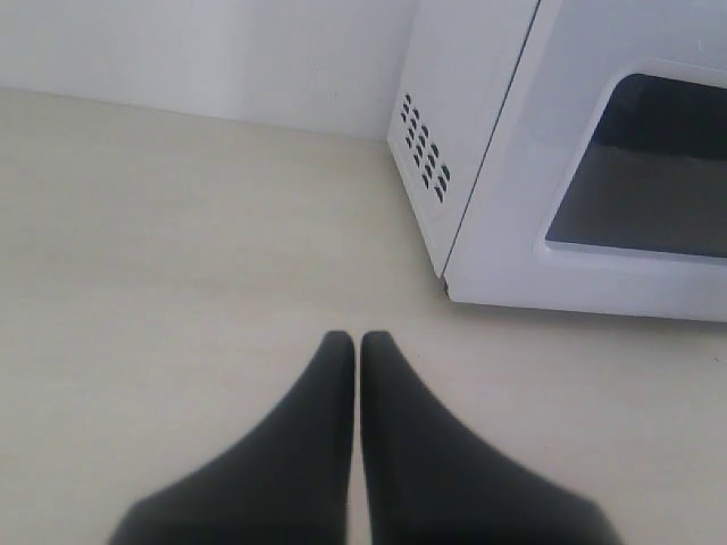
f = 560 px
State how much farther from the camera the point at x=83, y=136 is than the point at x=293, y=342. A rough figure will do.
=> 18 cm
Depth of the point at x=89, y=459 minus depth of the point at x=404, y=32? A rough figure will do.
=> -33 cm
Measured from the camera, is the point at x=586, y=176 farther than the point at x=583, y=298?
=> no
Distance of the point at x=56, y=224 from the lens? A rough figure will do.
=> 44 cm
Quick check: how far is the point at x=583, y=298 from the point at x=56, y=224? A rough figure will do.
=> 41 cm
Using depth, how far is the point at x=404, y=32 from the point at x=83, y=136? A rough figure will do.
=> 35 cm
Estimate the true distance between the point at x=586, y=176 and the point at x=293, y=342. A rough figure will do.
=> 22 cm
